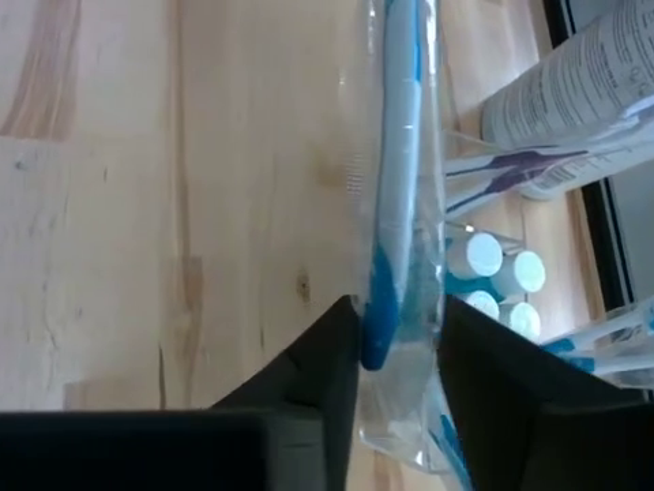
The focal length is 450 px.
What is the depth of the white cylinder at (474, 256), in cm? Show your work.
Actual size ≈ 2.3 cm
Endpoints: (474, 233), (474, 278)
Size in the image = 278 - 233 = 45 px
Depth = focal length × actual size / size in the image = 450 × 2.3 / 45 = 23.0 cm
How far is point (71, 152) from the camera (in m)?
0.241
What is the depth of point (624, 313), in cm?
19.9
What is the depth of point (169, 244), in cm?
25.2
